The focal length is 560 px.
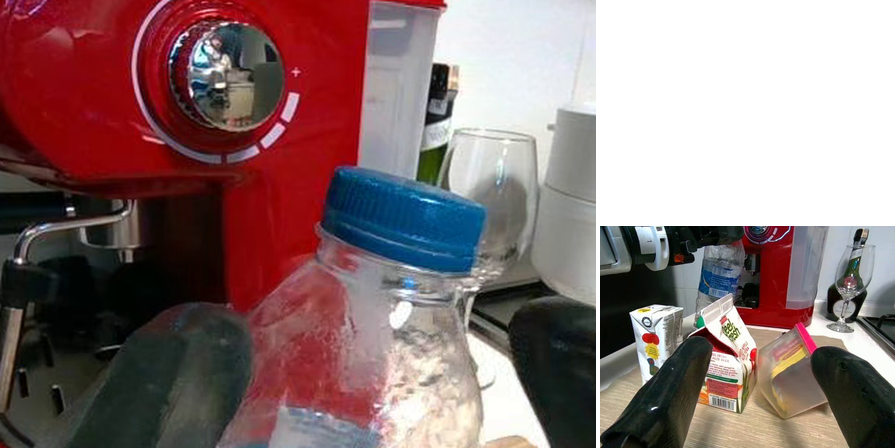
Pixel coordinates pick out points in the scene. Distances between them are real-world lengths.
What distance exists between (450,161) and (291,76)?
0.724 feet

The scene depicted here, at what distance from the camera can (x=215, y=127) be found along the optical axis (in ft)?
0.763

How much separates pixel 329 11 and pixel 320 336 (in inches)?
7.67

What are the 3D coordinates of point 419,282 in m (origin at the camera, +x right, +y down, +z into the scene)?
(0.024, 0.012, 0.108)

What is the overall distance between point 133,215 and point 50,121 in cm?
9.3

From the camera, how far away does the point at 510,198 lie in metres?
0.421

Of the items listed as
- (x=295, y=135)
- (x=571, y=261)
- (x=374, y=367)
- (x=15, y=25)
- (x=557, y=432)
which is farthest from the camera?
(x=571, y=261)

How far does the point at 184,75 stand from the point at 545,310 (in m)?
0.172

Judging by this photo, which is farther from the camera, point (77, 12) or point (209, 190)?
point (209, 190)

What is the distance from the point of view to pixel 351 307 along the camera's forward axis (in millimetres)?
111

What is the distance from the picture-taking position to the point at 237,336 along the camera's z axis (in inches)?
3.39

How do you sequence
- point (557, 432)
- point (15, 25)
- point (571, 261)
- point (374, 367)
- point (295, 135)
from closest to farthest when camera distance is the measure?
point (557, 432), point (374, 367), point (15, 25), point (295, 135), point (571, 261)

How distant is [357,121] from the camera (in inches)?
11.19

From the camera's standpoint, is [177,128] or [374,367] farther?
[177,128]

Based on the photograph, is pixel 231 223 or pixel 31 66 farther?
pixel 231 223

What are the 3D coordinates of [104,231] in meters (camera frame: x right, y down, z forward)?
(-0.097, 0.005, 0.291)

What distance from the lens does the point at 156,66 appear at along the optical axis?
224mm

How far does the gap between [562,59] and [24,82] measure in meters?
0.558

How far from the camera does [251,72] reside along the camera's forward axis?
9.09 inches

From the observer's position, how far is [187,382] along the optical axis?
0.225 feet

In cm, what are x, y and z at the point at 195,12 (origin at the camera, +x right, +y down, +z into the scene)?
(-3.9, -8.2, 22.7)

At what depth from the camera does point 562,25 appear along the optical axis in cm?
57.8

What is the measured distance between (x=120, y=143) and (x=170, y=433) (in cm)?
17.9
